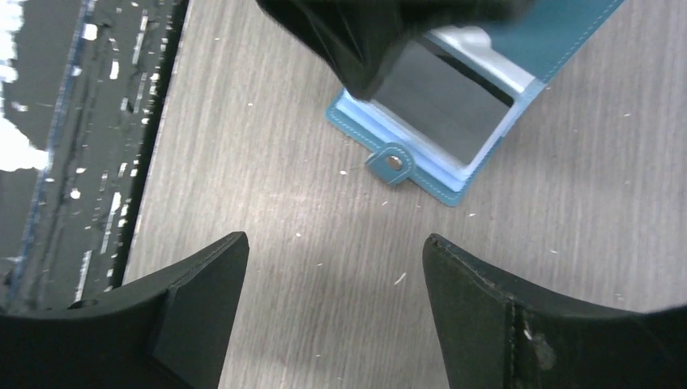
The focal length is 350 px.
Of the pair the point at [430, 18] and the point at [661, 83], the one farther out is the point at [661, 83].
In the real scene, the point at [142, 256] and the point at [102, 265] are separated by 2.8cm, point to point.
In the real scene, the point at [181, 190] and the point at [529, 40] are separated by 23.4cm, point to point.
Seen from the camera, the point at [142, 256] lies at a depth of 22.8cm.
